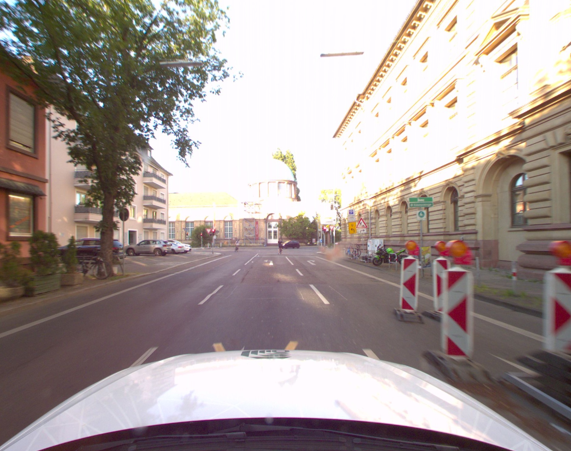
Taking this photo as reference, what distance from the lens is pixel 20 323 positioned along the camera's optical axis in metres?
5.70

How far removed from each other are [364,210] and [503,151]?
19.2 metres

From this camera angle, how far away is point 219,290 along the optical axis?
351 inches

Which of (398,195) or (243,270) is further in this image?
(398,195)

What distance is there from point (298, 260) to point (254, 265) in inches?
232

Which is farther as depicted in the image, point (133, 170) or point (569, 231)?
point (133, 170)

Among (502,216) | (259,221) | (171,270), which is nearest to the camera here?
(502,216)

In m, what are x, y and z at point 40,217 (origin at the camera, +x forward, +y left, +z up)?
(12.31, 10.93, 0.34)

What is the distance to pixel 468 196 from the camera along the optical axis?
1571 cm

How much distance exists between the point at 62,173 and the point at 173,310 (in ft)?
65.9

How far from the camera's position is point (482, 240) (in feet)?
48.2

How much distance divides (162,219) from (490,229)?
36628 mm

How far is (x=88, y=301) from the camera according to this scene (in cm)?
780

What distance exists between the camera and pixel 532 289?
8.81 meters

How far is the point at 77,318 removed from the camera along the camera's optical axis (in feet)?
19.5

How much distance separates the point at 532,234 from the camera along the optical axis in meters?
10.7

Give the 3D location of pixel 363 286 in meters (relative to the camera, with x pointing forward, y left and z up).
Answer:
(10.12, -2.57, -2.03)

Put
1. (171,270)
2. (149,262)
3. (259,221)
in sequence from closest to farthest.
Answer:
(171,270)
(149,262)
(259,221)

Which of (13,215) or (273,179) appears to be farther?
(273,179)

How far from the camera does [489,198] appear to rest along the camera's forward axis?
14690 mm

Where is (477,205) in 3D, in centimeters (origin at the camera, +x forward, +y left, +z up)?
(1505, -908, 90)

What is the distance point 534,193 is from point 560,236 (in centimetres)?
167

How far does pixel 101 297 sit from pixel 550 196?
47.1ft
